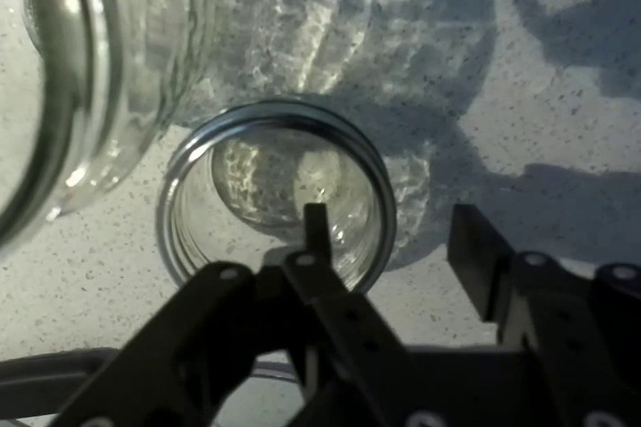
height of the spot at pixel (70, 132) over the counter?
About 160 mm.
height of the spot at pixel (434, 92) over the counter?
About 0 mm.
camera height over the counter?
About 233 mm.
